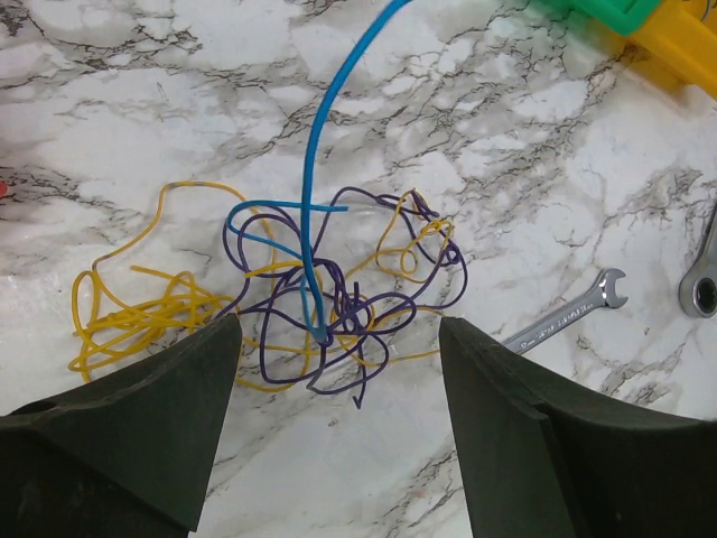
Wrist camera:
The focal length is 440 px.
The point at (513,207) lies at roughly twenty-nine centimetres from the camera.
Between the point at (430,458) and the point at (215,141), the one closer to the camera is the point at (215,141).
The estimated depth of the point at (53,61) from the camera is nineteen centimetres.
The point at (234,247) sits twenty-one centimetres from the camera.
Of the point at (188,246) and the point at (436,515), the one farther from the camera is the point at (436,515).
